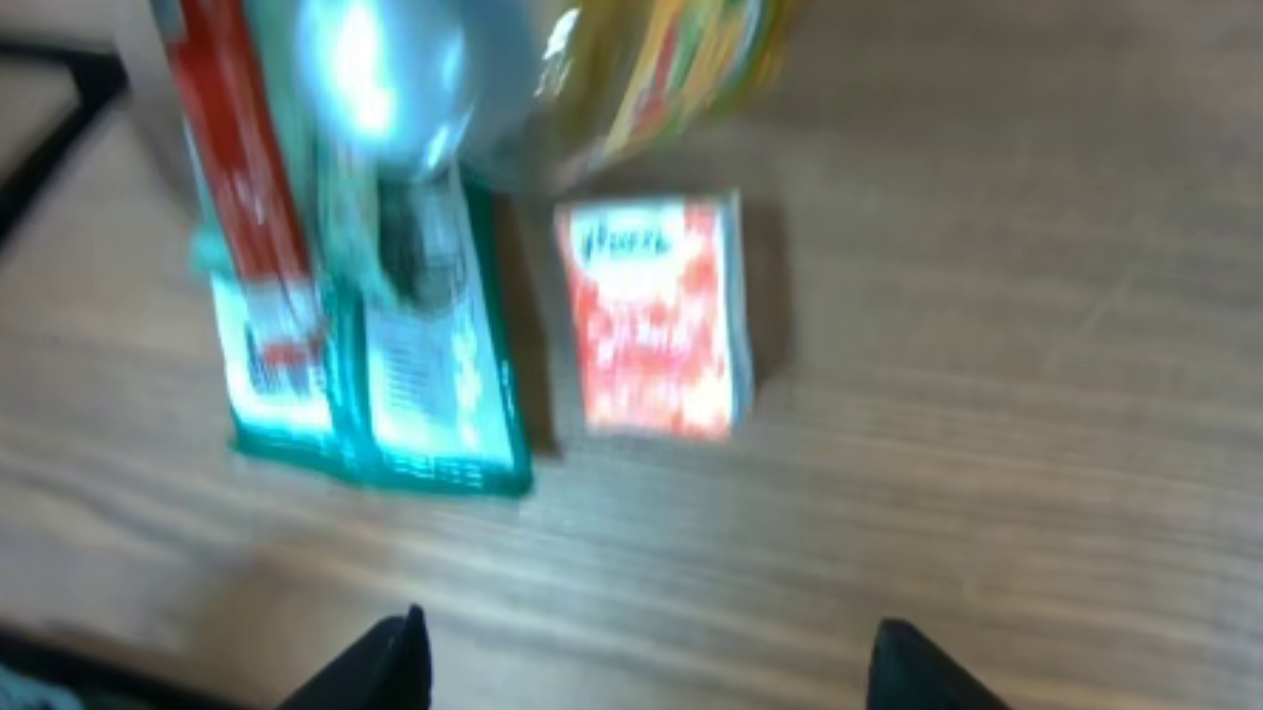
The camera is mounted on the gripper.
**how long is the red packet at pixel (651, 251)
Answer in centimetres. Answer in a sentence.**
Lengthwise, the red packet at pixel (651, 251) comes in at around 7.5 centimetres.

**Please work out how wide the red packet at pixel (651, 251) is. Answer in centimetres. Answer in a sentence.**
The width across the red packet at pixel (651, 251) works out to 5.3 centimetres.

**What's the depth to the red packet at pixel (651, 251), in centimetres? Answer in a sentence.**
As far as I can tell, the red packet at pixel (651, 251) is 27.3 centimetres from the camera.

